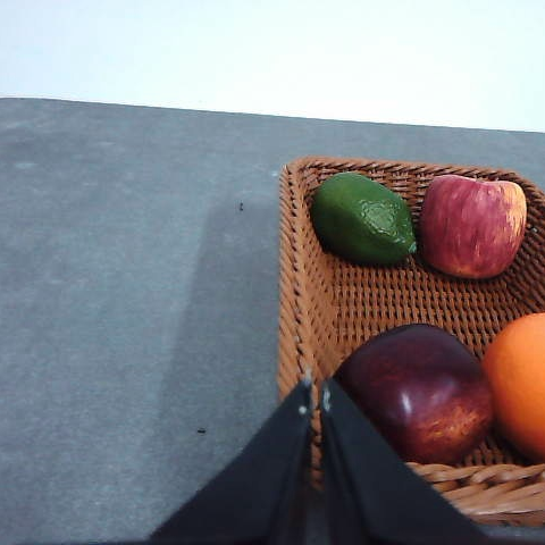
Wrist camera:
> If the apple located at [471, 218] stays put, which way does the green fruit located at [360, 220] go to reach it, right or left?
right
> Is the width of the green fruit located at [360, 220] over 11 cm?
no
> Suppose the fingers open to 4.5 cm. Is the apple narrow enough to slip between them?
no
